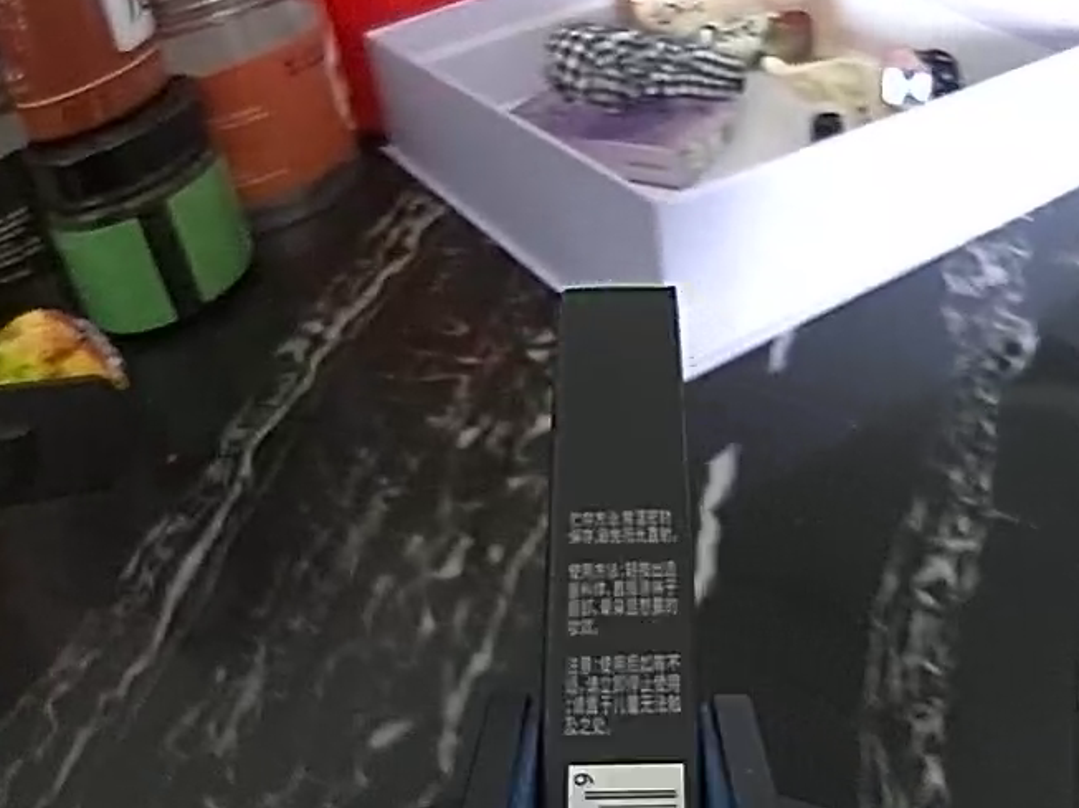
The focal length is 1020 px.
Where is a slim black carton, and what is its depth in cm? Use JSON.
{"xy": [622, 551], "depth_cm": 12.5}
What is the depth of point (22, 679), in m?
0.235
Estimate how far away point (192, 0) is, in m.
0.332
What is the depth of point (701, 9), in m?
0.423
